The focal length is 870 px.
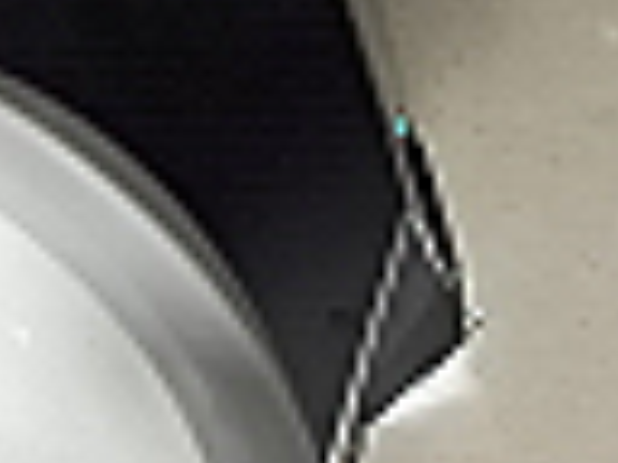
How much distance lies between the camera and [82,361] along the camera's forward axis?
6.65 inches

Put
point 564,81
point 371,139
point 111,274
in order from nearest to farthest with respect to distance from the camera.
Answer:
point 111,274 → point 371,139 → point 564,81

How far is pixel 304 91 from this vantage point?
414 millimetres

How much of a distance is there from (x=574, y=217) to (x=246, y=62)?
14.95 inches

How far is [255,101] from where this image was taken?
1.365 ft

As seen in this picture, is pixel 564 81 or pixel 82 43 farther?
pixel 564 81

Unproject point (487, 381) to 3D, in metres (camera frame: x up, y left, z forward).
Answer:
(-0.115, -0.133, 0.726)

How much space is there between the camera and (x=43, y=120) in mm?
154

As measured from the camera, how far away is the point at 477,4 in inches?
27.74

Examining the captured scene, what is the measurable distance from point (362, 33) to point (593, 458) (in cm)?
44.2

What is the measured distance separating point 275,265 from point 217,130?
0.230 feet

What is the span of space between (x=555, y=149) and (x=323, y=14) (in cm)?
34.6

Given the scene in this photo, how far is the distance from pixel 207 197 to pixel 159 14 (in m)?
0.094

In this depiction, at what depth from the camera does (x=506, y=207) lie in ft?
2.349

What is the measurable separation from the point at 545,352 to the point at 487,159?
0.154 metres

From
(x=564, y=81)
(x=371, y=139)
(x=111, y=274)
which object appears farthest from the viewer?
(x=564, y=81)

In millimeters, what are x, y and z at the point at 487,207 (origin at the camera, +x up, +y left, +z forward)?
(20, -133, 716)

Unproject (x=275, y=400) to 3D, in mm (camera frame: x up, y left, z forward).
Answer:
(-31, 7, 164)

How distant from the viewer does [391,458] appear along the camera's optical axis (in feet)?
2.413

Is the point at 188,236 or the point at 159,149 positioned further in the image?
the point at 159,149

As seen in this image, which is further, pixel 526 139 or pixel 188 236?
pixel 526 139

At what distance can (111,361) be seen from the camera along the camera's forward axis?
0.170 meters

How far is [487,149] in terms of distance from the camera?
71.3cm
